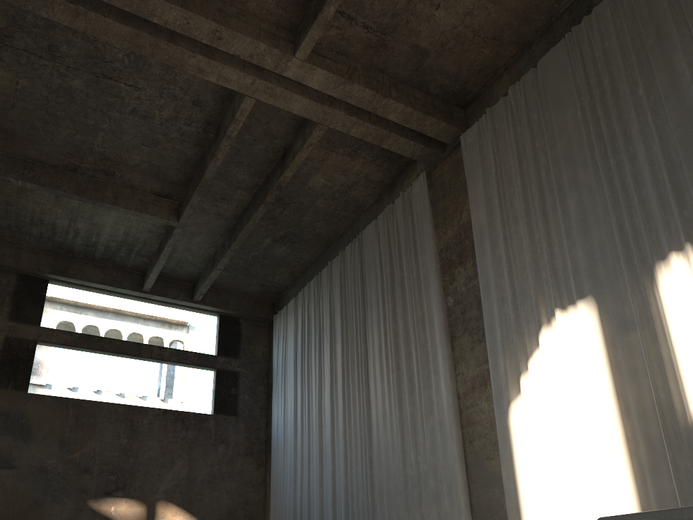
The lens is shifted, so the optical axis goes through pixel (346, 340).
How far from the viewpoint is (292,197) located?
1379 centimetres

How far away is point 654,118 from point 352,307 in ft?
24.9

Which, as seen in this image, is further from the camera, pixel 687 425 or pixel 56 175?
pixel 56 175

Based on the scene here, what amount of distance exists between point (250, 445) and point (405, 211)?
8.31 metres

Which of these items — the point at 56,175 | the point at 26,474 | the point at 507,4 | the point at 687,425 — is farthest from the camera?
the point at 26,474

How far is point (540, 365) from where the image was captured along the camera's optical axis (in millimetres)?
8513

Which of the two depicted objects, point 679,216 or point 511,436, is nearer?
point 679,216

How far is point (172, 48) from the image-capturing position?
30.6 ft

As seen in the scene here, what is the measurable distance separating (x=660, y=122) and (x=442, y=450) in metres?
5.72

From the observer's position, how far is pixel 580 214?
8271mm

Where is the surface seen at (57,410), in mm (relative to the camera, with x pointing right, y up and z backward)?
(-7157, -1739, -14747)

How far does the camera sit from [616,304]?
296 inches

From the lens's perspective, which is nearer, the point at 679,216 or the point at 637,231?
the point at 679,216

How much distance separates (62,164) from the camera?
12.5 metres

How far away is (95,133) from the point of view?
38.5 ft

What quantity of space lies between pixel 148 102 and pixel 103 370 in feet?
112

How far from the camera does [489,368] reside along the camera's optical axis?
936 centimetres

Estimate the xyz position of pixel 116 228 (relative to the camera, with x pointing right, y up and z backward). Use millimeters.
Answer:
(-5696, 2774, -14744)

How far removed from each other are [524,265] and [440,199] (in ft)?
10.3

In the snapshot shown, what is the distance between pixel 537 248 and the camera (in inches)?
353

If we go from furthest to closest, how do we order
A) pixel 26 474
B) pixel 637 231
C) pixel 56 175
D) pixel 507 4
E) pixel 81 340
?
1. pixel 81 340
2. pixel 26 474
3. pixel 56 175
4. pixel 507 4
5. pixel 637 231

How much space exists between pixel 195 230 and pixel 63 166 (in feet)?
11.0

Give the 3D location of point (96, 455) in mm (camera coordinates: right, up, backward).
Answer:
(-6237, -2864, -14833)
